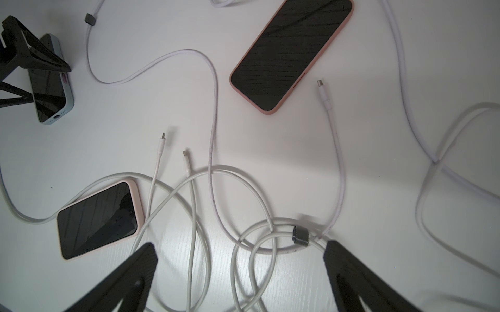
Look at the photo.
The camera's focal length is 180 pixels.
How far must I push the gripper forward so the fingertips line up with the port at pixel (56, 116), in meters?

About 0.238 meters.

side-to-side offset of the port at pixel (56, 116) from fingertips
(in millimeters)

Just about 331 millimeters to the left.

